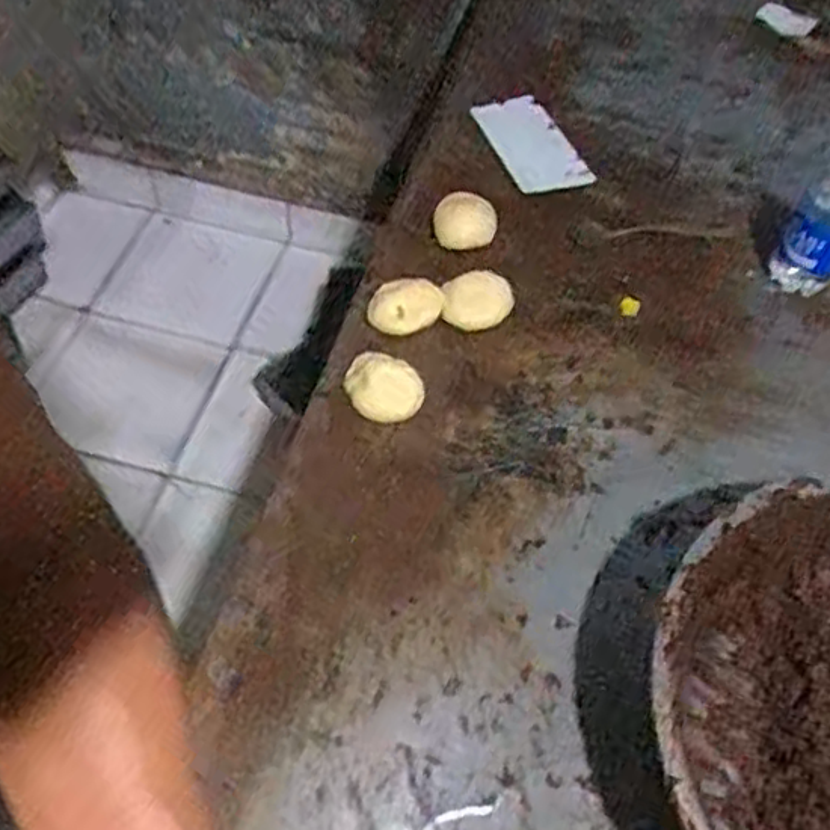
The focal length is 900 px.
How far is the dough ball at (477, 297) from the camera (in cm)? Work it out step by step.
Edge pixels: (443, 301), (514, 301)
Actual size ≈ 6.5 cm
Size in the image = 514 − 443 = 71 px
Depth = focal length × actual size ÷ size in the image = 900 × 6.5 ÷ 71 = 82.4 cm
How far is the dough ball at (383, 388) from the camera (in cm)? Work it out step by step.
Edge pixels: (342, 386), (425, 386)
Actual size ≈ 7.1 cm
Size in the image = 425 − 342 = 83 px
Depth = focal length × actual size ÷ size in the image = 900 × 7.1 ÷ 83 = 77.0 cm
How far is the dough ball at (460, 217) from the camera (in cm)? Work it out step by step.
Edge pixels: (431, 221), (498, 221)
Actual size ≈ 6.6 cm
Size in the image = 498 − 431 = 67 px
Depth = focal length × actual size ÷ size in the image = 900 × 6.6 ÷ 67 = 88.7 cm
